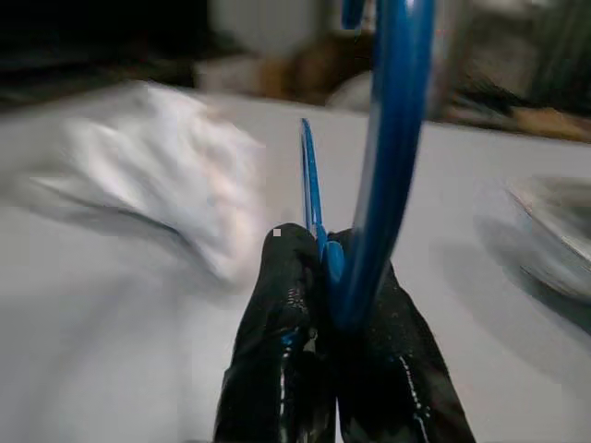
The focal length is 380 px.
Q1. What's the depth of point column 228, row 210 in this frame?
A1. roughly 28.2 cm

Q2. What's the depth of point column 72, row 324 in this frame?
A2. roughly 23.2 cm

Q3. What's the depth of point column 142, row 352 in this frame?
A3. roughly 21.8 cm

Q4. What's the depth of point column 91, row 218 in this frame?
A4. roughly 33.4 cm

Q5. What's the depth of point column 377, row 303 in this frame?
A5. roughly 6.5 cm

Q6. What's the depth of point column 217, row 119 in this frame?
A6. roughly 36.5 cm

